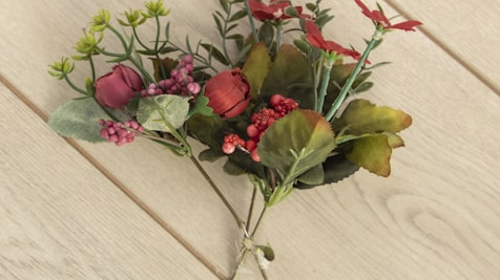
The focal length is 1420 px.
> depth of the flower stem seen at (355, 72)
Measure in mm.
892 mm.
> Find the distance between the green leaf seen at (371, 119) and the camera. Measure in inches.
35.7 in.
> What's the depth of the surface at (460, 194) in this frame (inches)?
38.5 in.
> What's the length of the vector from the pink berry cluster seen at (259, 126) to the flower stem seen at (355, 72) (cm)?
6.9 cm.
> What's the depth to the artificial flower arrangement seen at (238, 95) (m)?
0.896 m.
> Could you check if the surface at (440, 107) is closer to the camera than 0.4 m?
No.
